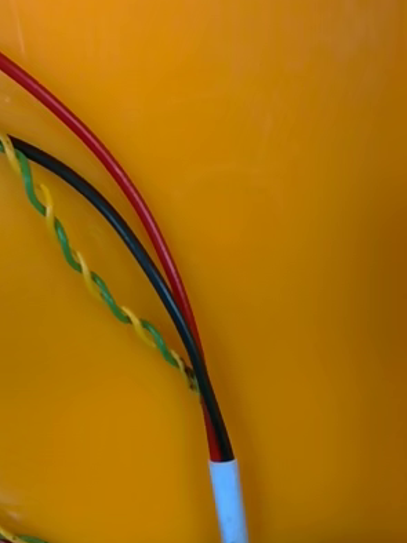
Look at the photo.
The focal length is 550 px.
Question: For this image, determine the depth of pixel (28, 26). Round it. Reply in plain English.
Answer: It's roughly 3 inches from the lens.

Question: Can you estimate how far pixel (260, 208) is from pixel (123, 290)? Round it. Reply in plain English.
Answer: Approximately 1 inch.

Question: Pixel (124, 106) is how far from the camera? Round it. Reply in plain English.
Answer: It's 3 inches away.

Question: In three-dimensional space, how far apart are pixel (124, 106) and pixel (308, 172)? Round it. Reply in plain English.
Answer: Looks like 1 inch.

